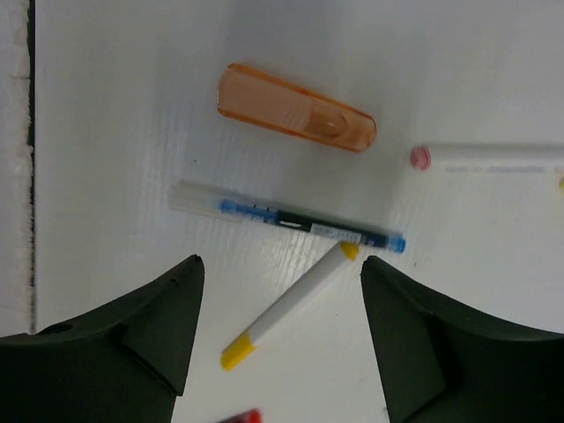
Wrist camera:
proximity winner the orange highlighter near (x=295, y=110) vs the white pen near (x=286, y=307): orange highlighter
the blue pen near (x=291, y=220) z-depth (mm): 201
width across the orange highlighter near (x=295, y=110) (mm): 25
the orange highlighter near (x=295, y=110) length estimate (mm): 86
